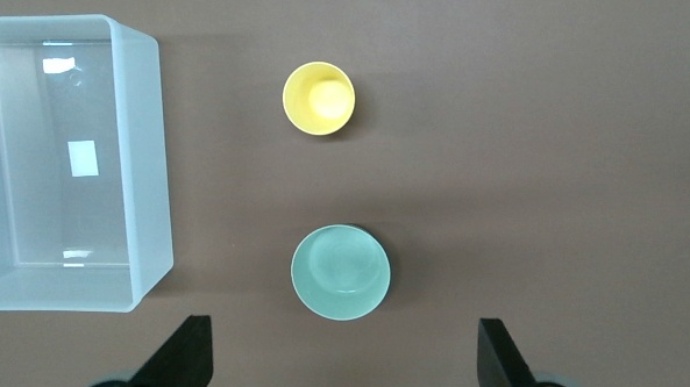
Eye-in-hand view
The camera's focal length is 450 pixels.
<question>I want to know the distance between the gripper fingertips and the bowl located at (340, 263). No need to be exact.</question>
<answer>0.44m</answer>
